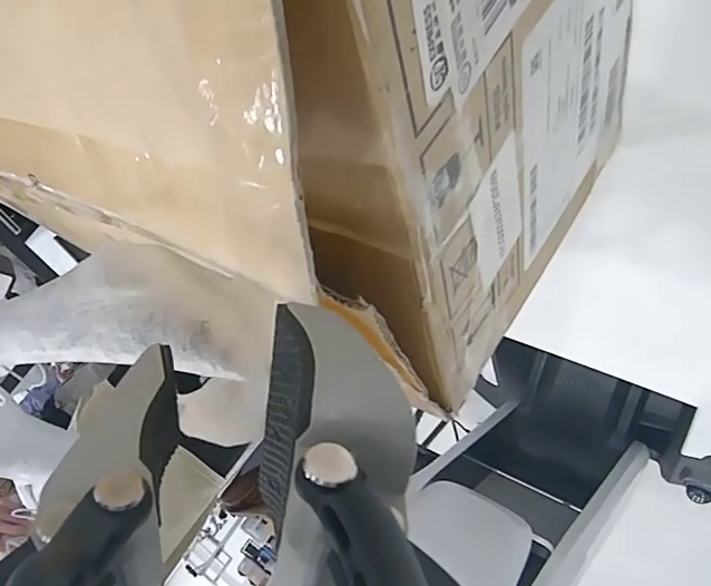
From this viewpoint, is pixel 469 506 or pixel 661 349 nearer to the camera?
pixel 661 349

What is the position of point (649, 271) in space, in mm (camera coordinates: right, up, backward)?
(170, 10, -350)

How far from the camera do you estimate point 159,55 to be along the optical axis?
0.108 metres

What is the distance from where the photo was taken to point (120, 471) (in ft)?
0.264

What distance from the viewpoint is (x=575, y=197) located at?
260 millimetres

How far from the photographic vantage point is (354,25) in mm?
102

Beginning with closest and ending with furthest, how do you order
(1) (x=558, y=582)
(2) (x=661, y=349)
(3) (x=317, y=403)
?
(3) (x=317, y=403), (2) (x=661, y=349), (1) (x=558, y=582)

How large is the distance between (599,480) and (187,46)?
0.955 meters

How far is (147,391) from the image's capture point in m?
0.099

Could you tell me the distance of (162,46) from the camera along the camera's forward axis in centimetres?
10.6

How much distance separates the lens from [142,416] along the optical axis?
9.4cm

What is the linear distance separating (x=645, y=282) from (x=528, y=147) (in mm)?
208

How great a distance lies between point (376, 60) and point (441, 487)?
67.9 centimetres

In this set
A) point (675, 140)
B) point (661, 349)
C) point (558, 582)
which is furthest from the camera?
point (558, 582)

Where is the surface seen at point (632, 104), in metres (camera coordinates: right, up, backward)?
(0.125, 0.084, -0.273)

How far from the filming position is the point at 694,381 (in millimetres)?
405

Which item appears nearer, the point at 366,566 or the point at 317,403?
the point at 366,566

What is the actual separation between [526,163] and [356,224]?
74 millimetres

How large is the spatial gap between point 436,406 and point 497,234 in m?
0.069

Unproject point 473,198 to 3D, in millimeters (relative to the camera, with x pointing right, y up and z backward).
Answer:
(33, 26, -166)

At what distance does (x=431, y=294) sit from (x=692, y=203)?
0.201 meters

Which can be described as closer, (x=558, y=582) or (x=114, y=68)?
(x=114, y=68)

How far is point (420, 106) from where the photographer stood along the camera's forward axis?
12.7cm
